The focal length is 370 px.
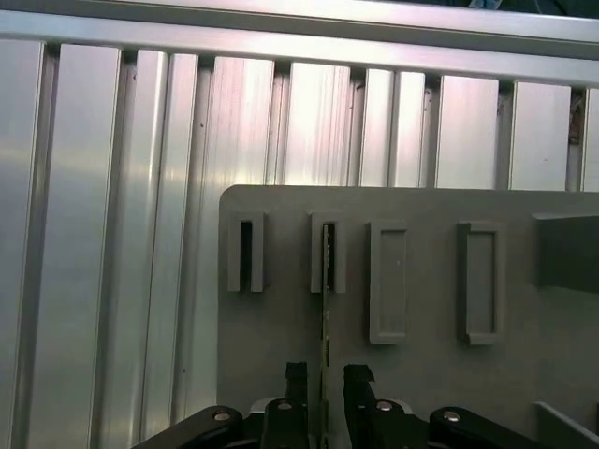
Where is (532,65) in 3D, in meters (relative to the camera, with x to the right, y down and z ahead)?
(0.125, -0.087, 0.195)

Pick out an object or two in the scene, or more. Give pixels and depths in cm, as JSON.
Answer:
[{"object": "grey plate", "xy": [272, 355], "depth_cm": 18.3}]

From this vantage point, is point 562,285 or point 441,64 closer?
point 562,285

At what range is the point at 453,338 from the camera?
7.29 inches

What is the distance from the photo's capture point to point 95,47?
0.621ft

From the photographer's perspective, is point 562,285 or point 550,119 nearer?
point 562,285

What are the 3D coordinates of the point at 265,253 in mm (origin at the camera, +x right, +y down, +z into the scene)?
(-16, 12, 182)

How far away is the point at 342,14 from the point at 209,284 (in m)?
0.156

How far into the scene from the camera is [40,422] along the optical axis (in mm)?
187

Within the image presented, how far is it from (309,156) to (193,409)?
0.471 ft

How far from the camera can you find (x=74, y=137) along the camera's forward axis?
19.0cm

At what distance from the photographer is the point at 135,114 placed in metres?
0.192

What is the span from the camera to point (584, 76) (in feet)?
0.643

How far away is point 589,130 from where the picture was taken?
0.645ft

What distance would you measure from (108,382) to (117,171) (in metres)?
0.109

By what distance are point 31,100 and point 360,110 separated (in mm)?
171

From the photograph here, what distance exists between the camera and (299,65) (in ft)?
0.634
